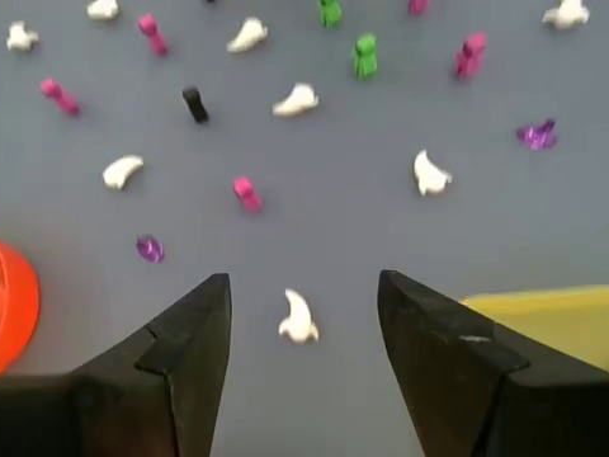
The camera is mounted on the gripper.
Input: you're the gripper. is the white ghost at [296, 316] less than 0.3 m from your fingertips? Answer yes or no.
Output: Yes.
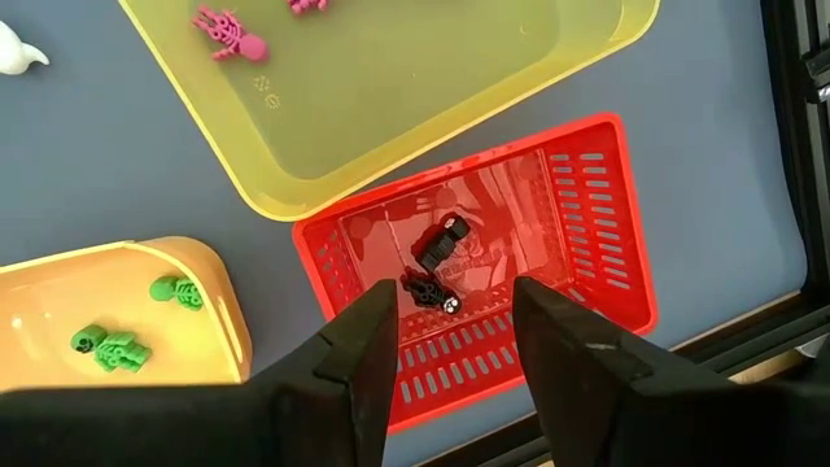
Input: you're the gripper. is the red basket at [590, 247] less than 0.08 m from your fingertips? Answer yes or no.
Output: No.
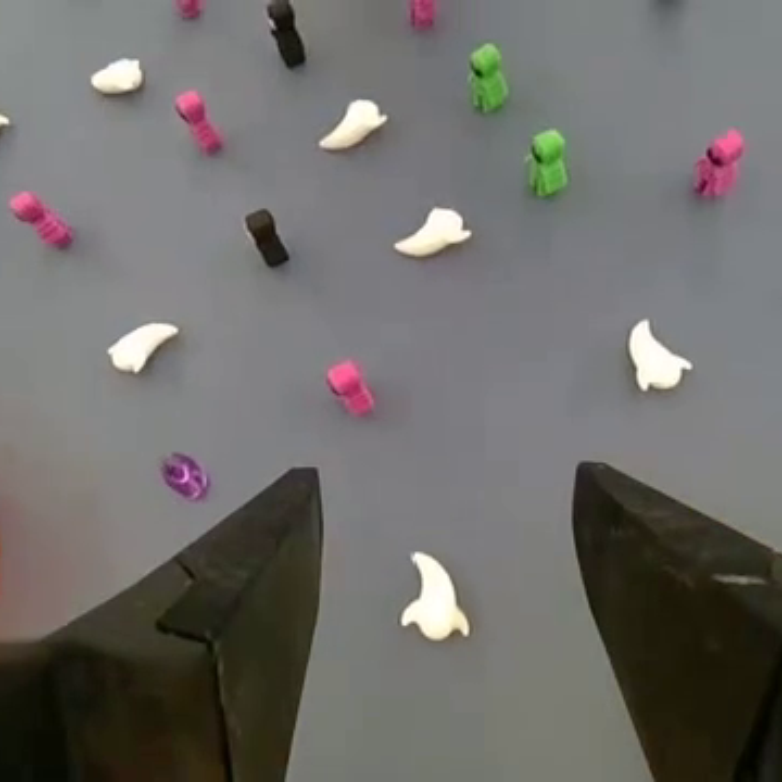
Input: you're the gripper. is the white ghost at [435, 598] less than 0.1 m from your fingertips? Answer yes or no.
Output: No.
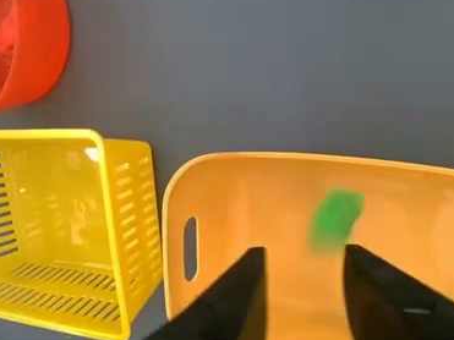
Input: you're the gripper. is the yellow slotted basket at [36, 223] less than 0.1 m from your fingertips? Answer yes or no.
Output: No.
